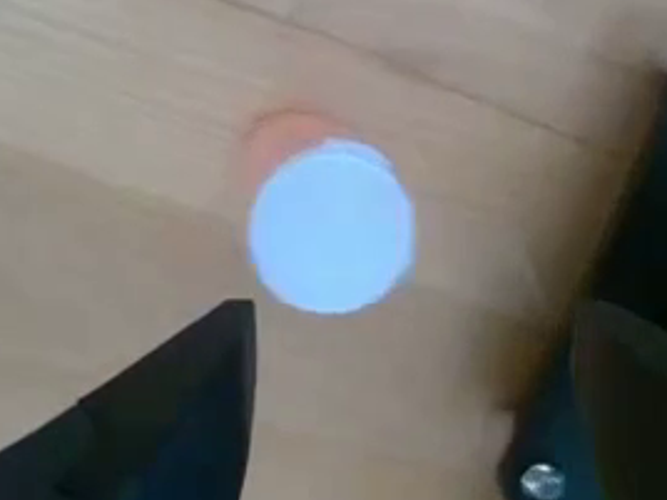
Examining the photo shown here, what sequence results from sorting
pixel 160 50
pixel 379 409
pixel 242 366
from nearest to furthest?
pixel 242 366
pixel 160 50
pixel 379 409

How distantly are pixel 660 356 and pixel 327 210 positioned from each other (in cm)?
5.7

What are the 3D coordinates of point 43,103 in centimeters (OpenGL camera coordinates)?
(-6.2, 3.2, -17.4)

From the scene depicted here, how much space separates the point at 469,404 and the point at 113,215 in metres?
0.103

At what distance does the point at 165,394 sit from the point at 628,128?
15.8cm

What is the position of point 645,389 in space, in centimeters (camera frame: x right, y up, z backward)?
(3.5, -1.5, -9.0)

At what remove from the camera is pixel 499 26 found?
0.607 ft

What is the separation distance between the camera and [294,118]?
0.604 ft

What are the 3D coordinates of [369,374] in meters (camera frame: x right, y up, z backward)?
(0.009, -0.031, -0.208)

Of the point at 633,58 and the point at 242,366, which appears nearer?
the point at 242,366

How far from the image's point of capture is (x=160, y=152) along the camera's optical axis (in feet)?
0.597

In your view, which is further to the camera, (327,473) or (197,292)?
(327,473)

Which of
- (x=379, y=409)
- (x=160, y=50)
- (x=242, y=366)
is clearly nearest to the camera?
(x=242, y=366)

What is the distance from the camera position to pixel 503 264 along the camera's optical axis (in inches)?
8.05

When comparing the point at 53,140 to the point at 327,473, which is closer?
the point at 53,140

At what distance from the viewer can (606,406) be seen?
104 millimetres

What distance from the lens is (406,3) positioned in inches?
7.09

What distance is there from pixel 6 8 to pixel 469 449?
15.6cm

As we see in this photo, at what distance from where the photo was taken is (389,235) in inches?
5.14

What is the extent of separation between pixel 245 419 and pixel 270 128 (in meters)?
0.102

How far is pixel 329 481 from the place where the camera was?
0.217 metres

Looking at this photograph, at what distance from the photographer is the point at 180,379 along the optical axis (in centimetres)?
7.8

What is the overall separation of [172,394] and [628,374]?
0.053 metres
